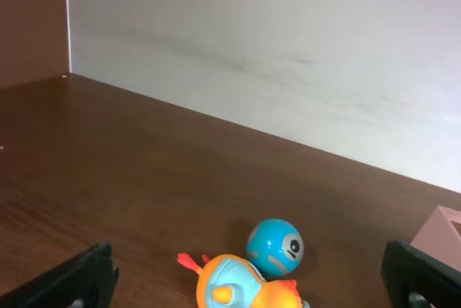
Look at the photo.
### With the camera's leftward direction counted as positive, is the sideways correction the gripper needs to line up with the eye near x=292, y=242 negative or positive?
negative

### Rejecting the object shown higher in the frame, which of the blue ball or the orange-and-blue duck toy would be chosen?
the orange-and-blue duck toy

